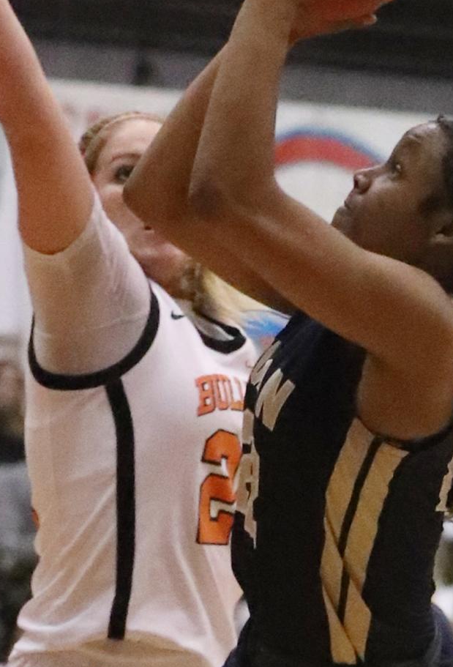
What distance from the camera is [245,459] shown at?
4395 mm

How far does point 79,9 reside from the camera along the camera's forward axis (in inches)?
664

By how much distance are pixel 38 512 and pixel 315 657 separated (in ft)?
2.94

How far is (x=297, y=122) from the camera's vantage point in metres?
15.7

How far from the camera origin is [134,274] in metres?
4.85

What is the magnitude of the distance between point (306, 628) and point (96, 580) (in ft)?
2.26

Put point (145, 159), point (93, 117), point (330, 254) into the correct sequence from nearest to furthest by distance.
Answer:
point (330, 254) < point (145, 159) < point (93, 117)

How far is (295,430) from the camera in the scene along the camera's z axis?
4132 millimetres

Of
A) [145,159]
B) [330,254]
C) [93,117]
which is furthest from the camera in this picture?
[93,117]

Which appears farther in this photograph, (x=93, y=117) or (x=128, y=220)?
(x=93, y=117)

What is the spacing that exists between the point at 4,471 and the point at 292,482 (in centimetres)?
977

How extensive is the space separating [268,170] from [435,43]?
557 inches

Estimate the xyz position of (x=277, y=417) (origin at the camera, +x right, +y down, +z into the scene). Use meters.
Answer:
(0.07, 0.12, 4.16)

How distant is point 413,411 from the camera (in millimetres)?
3997

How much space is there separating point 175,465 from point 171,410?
3.5 inches

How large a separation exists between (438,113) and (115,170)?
11728mm

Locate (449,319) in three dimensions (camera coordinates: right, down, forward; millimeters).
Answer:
(293, -18, 3956)

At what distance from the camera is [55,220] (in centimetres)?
458

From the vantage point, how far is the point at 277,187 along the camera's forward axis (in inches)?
156

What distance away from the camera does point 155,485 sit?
479cm

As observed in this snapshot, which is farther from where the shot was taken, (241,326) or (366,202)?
(241,326)

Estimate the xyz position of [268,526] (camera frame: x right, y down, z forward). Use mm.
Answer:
(59, 269, 4198)

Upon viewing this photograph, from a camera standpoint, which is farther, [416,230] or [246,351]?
[246,351]
